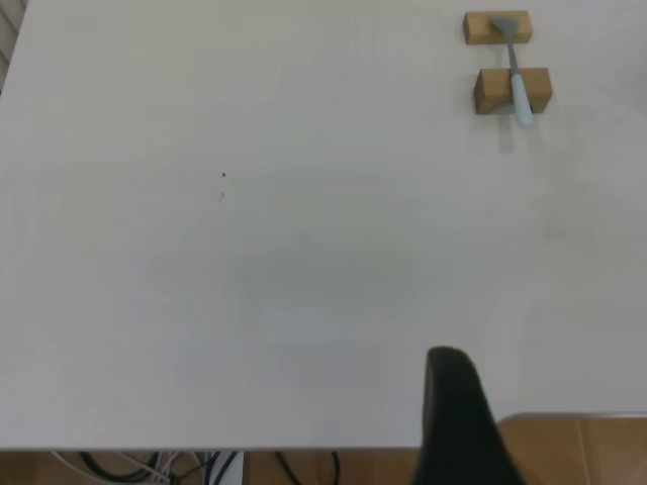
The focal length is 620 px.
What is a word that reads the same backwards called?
A word that reads the same backwards is called a palindrome.
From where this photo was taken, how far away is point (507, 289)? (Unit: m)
0.517m.
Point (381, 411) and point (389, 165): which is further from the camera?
Point (389, 165).
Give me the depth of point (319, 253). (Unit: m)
0.532m.
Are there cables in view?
Yes, some cables are visible below the edge of the table.
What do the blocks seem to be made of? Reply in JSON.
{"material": "wood"}
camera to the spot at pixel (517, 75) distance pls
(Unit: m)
0.563m.
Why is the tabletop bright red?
It's white, not red.
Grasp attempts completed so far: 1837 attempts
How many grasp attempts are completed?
So far, 1837 grasp attempts have been completed.
